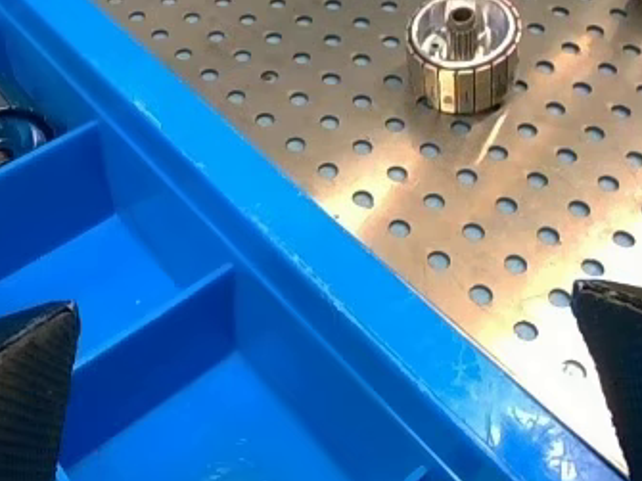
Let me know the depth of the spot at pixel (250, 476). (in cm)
17.0 cm
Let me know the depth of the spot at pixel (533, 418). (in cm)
12.1 cm
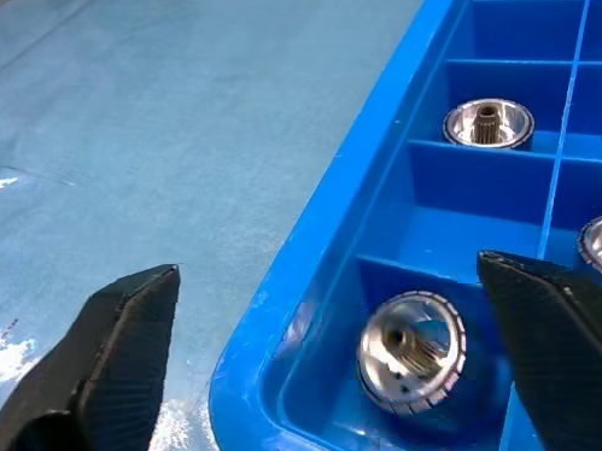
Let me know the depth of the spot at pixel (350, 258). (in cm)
14.8 cm
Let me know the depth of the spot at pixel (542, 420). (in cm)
8.2 cm
